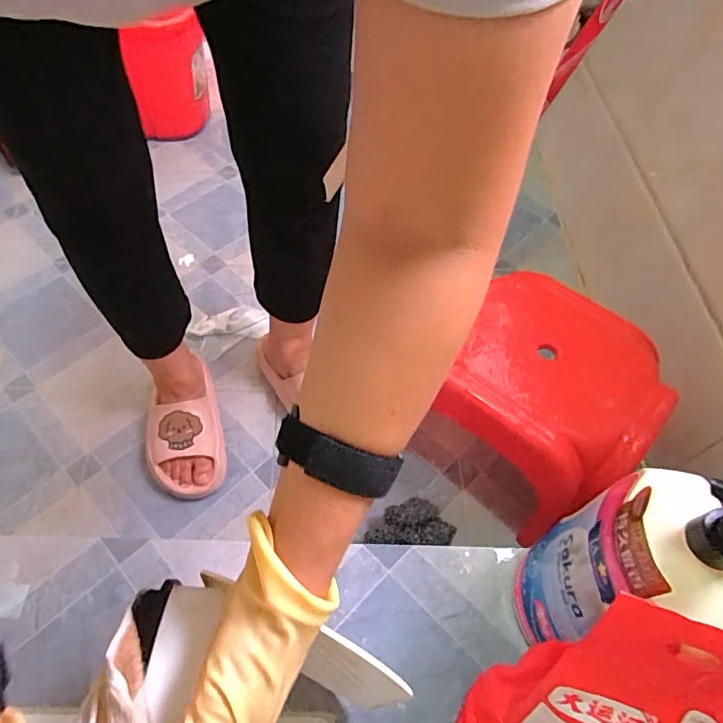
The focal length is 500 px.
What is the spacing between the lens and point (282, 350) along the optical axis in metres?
0.800

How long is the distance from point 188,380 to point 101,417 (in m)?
0.198

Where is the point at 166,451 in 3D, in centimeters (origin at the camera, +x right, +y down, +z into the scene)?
(-30.3, 13.9, 73.6)

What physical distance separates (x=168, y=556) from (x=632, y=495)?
1.524 feet

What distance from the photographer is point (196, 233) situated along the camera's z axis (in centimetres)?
107.8

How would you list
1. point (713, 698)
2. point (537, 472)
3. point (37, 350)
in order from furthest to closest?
point (37, 350)
point (537, 472)
point (713, 698)

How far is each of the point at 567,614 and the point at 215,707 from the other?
13.18 inches

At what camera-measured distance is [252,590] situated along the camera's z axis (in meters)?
0.261

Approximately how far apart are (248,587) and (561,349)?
1.809 ft

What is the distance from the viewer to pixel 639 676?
339mm

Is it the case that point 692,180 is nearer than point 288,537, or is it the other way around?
point 288,537

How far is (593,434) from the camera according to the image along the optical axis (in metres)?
0.642

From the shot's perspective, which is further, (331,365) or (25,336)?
(25,336)

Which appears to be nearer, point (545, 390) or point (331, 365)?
point (331, 365)

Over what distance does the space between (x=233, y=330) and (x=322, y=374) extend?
0.713 metres

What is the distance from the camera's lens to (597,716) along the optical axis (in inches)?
13.85

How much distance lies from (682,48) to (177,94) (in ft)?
3.219

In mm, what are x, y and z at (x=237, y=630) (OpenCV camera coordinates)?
(-67, 143, 252)

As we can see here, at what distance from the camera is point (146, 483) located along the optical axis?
753mm

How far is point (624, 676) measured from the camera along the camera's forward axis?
1.121ft

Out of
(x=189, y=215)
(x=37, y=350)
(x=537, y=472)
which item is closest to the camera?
(x=537, y=472)

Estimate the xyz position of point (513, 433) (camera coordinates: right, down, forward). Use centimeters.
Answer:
(18.2, 9.0, 62.7)

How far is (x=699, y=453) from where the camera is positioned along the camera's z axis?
29.08 inches
